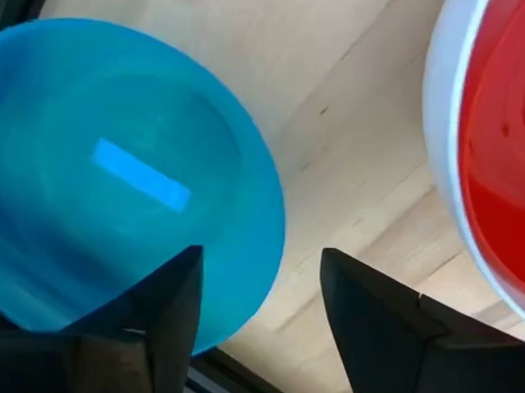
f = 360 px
Which side edge of the image is the teal bowl at 91,172 close to, right or left?
A. right
B. left
B

To push the teal bowl at 91,172 off the nearer of the photo's left and right edges, which side of it do I poke, right or left?
A. right
B. left
A

